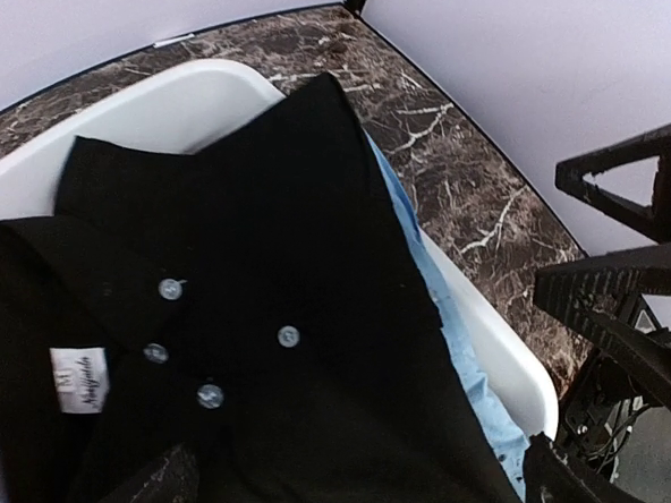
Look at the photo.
[request] How far must the end effector move forward until its tips are level with the black cloth at (x=346, y=429)? Answer in a sentence.
[reply] The black cloth at (x=346, y=429) is 7.2 cm ahead.
[request] Does the TCP fall short of the light blue shirt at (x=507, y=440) after 10 cm along its heading? (Y/N)
[reply] N
[request] What's the along-axis gap between the gripper tips and the button at (x=288, y=335)? Tell me briefly.
[reply] Around 10.7 cm forward.
[request] I need to line up with the button at (x=288, y=335). How far sideways? Tell me briefly.
[reply] Probably 3.7 cm to the left.
[request] lateral offset of the black cloth at (x=346, y=429) from the end effector's fingertips. Tell me briefly.
[reply] Estimate: 0.6 cm to the left.
